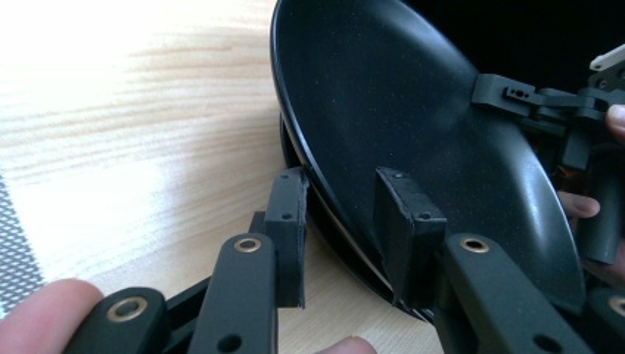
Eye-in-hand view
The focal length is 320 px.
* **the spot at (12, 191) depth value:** 12.4 centimeters.
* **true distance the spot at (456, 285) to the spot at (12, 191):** 15.9 centimeters.
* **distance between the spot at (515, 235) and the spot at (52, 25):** 29.3 centimeters.
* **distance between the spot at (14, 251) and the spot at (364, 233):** 12.6 centimeters.
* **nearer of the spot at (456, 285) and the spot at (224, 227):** The spot at (456, 285).
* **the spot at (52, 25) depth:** 16.7 centimeters.
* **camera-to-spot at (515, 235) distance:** 20.3 centimeters.
